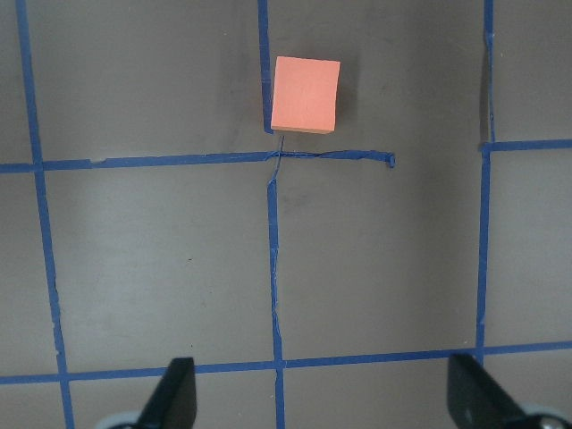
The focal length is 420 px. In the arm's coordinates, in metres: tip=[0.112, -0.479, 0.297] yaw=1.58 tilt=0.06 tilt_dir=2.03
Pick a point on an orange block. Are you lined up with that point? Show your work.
Orange block: pixel (305, 82)
Going straight down, the gripper lands at: (286, 247)
Error right in the picture ≈ 0.017 m
Error up in the picture ≈ 0.163 m
Picture right, in the arm's axes = (cos(yaw), sin(yaw)) = (cos(1.58), sin(1.58)) = (-0.009, 1.000)
Picture up, in the arm's axes = (-sin(yaw), cos(yaw)) = (-1.000, -0.009)
Move = error right × picture right + error up × picture up = 0.017 × (-0.009, 1.000) + 0.163 × (-1.000, -0.009) = (-0.163, 0.016) m
Target = tip + move = (0.112, -0.479) + (-0.163, 0.016) = (-0.051, -0.463) m
Length of the move = √((-0.163)² + 0.016²) = 0.164 m
Lined up (within 0.02 m)? 0.164 ≥ 0.02, so no
